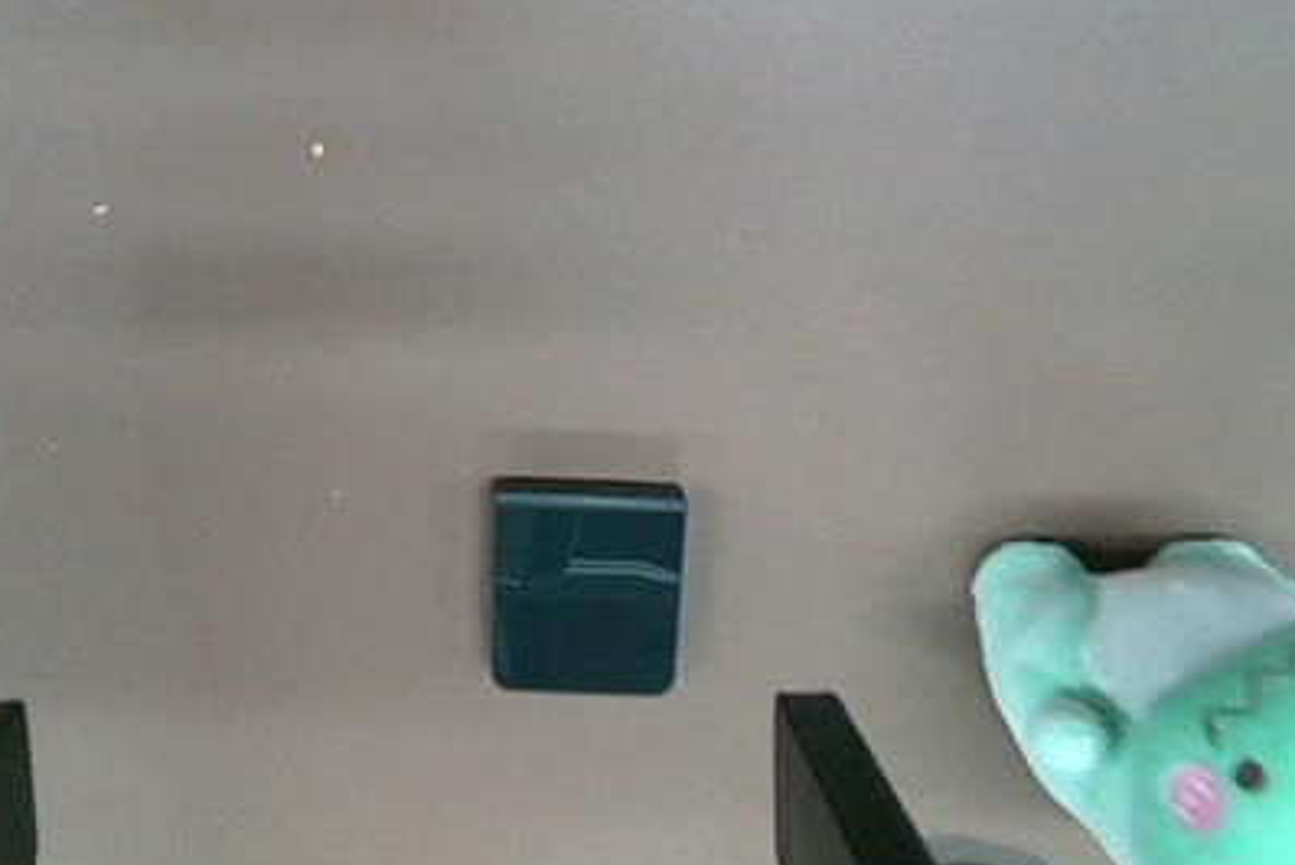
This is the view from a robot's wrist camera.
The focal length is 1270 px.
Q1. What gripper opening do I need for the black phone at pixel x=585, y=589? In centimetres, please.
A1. About 7.1 cm

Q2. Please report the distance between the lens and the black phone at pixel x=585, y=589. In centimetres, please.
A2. About 47.4 cm

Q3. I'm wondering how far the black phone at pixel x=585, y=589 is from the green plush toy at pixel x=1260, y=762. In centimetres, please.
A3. About 22.2 cm

